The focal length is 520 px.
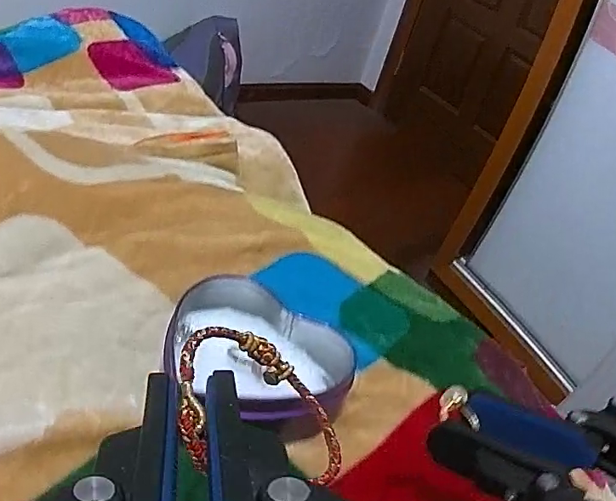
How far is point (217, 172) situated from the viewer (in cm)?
50.8

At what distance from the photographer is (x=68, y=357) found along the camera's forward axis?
9.86 inches

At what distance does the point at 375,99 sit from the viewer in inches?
89.12

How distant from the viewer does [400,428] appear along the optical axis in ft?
0.887

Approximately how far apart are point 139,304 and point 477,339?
0.819ft

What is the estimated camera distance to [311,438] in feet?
0.831

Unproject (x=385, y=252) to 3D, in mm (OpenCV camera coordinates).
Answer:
(223, 4, 1480)

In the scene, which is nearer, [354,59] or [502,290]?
[502,290]

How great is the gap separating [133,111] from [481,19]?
5.228ft

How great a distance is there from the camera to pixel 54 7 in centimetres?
122.0

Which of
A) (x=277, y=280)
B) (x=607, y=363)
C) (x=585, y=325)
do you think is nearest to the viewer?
(x=277, y=280)

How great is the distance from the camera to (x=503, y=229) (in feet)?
4.149

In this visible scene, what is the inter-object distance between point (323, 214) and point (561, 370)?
2.608ft

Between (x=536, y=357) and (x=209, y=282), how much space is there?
3.828ft

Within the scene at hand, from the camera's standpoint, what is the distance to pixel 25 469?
0.626ft

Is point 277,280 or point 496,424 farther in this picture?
point 277,280

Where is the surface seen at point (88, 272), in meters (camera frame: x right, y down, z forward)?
(-0.134, 0.014, 0.302)

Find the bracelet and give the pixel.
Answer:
[261, 381]
